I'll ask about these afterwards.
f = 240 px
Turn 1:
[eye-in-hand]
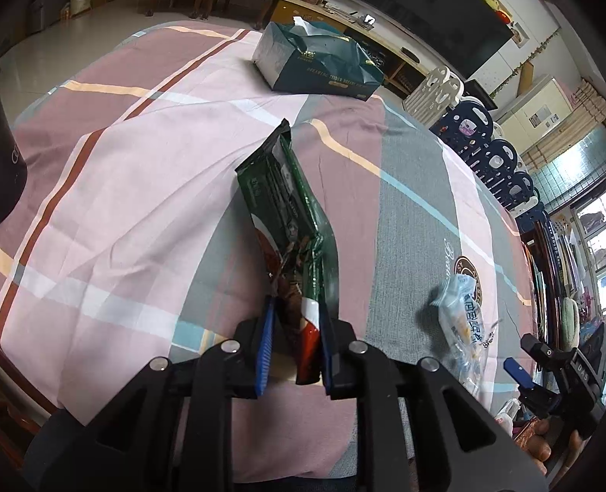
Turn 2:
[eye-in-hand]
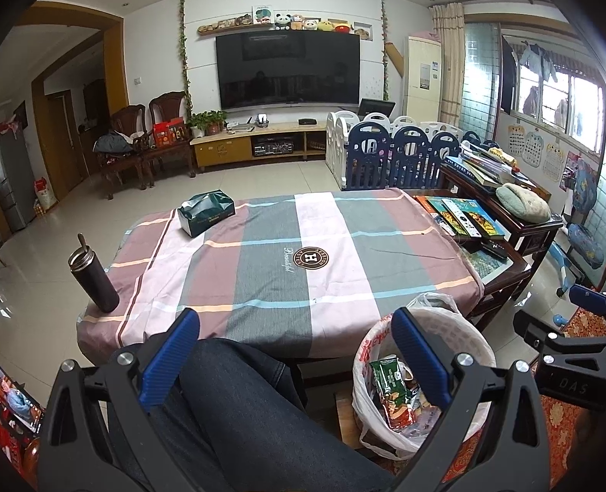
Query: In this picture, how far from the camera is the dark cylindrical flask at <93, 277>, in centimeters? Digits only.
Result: 34.0
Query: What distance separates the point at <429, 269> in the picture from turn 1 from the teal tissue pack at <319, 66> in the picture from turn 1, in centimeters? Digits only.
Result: 25.1
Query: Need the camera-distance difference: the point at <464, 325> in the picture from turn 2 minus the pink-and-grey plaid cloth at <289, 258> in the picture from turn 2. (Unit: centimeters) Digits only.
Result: -18.6
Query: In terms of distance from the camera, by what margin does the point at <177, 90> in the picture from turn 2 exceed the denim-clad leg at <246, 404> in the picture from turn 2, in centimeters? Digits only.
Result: 186.4
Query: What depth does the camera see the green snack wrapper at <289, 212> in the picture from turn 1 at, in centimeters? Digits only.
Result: 12.0
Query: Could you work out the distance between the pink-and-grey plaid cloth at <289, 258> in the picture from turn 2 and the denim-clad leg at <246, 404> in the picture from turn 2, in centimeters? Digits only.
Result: 36.0
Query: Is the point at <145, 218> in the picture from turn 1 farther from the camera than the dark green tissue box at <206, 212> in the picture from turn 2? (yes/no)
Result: No.
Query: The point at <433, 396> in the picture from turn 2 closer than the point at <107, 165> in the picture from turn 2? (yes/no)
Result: Yes.
